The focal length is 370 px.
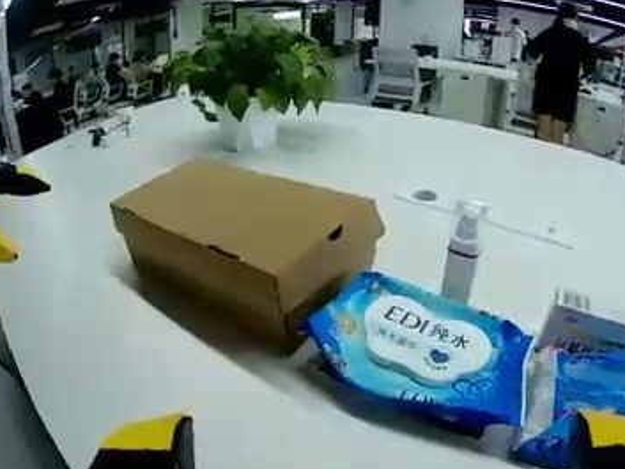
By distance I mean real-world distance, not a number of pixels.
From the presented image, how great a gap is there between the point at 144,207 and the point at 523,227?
0.52 m

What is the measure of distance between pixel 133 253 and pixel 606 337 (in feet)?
1.76

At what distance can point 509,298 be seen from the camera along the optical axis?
36.2 centimetres

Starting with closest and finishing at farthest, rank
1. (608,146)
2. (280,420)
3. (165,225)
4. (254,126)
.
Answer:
(280,420)
(165,225)
(254,126)
(608,146)

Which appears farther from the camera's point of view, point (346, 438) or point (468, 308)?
point (468, 308)

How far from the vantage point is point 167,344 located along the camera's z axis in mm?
345

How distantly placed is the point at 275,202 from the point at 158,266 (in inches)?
6.34

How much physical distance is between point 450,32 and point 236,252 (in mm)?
5841

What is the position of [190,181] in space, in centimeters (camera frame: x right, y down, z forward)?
(-15.9, -6.9, 46.2)

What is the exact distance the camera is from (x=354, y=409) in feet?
0.88

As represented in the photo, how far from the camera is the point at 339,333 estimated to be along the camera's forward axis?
0.29m

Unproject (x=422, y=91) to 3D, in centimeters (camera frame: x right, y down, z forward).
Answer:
(96.5, -134.2, 315.6)

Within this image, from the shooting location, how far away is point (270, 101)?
0.74 meters

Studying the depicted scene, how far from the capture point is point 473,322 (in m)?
0.29

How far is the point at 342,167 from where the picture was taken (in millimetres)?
718

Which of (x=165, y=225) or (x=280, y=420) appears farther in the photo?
(x=165, y=225)

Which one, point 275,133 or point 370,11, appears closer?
point 275,133

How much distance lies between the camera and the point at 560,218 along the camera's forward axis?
1.666ft

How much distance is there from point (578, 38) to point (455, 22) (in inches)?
137.16

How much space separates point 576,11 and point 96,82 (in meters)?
6.59

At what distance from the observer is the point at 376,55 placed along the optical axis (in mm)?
3282

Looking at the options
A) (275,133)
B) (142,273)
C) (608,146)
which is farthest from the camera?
(608,146)

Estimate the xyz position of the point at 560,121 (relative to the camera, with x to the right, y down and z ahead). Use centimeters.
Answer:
(179.2, -88.9, 223.2)
